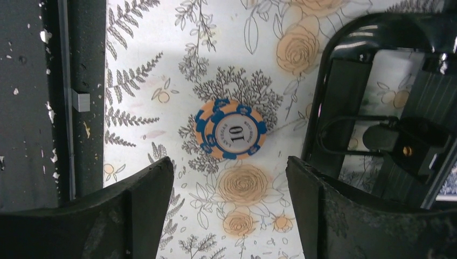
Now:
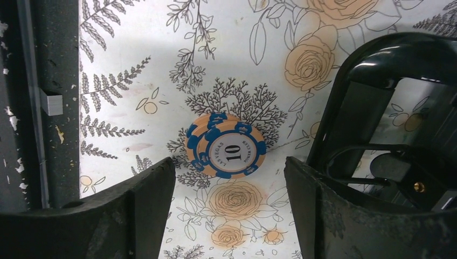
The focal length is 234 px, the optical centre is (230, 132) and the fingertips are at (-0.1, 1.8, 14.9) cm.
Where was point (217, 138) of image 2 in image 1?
[221, 119]
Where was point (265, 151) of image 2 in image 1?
[265, 131]
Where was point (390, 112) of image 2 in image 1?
[377, 90]
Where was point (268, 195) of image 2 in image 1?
[273, 178]
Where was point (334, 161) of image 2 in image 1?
[327, 132]
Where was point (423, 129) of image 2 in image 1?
[408, 101]
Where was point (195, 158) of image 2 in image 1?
[203, 141]
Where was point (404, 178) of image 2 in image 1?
[395, 147]
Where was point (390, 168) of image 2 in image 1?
[381, 138]
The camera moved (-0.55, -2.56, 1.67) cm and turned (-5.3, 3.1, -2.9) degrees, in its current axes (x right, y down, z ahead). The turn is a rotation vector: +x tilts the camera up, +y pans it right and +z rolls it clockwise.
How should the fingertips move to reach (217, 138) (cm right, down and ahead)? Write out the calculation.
In image 1: (221, 119)
Lens distortion: small
With the camera's turn undone = (221, 119) rotated by (5.3, -3.1, 2.9) degrees = (209, 96)
Shift in y = 96 − 138 = -42 px
Pixels from centre = 96 − 132 = -36 px
Depth = (focal length × move down − pixels from centre × move ahead) / shift = (234 × (-2.56) − (-36) × 1.67) / (-42) = (-599.04 − (-60.12)) / (-42) = -538.92 / (-42) = 12.8 cm
Right of the camera = (x − centre x) × depth / focal length = (217 − 230) × 12.8 / 234 = -0.7 cm
Down from the camera = (y − centre y) × depth / focal length = (138 − 132) × 12.8 / 234 = 0.3 cm
From the fingertips = (right, down, depth) − fingertips = (-0.7, 0.3, 12.8) − (-0.1, 1.8, 14.9) = (-0.6, -1.5, -2.1) cm
Between the fingers? no
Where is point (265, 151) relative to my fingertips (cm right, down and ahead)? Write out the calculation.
In image 1: (265, 131)
Lens distortion: small
With the camera's turn undone = (265, 131) rotated by (5.3, -3.1, 2.9) degrees = (253, 111)
Shift in y = 111 − 151 = -40 px
Pixels from centre = 111 − 132 = -21 px
Depth = (focal length × move down − pixels from centre × move ahead) / shift = (234 × (-2.56) − (-21) × 1.67) / (-40) = (-599.04 − (-35.07)) / (-40) = -563.97 / (-40) = 14.1 cm
Right of the camera = (x − centre x) × depth / focal length = (265 − 230) × 14.1 / 234 = 2.1 cm
Down from the camera = (y − centre y) × depth / focal length = (151 − 132) × 14.1 / 234 = 1.1 cm
From the fingertips = (right, down, depth) − fingertips = (2.1, 1.1, 14.1) − (-0.1, 1.8, 14.9) = (2.2, -0.7, -0.8) cm
Between the fingers? maybe
